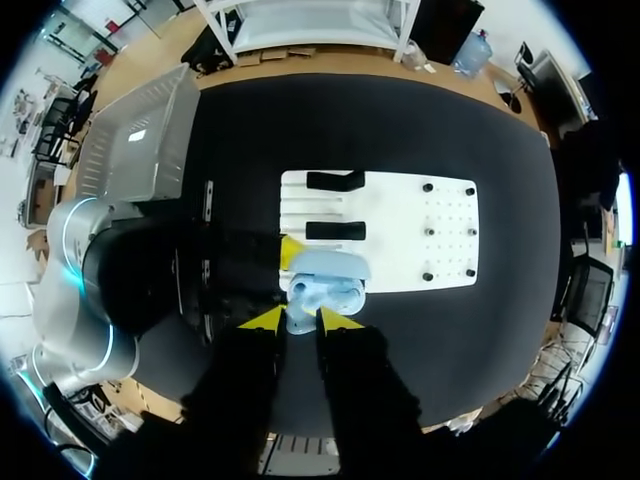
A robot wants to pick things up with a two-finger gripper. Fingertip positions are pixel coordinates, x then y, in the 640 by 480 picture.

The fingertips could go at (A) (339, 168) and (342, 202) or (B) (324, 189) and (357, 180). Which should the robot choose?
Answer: A

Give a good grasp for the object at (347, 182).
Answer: [[334, 169], [334, 201]]

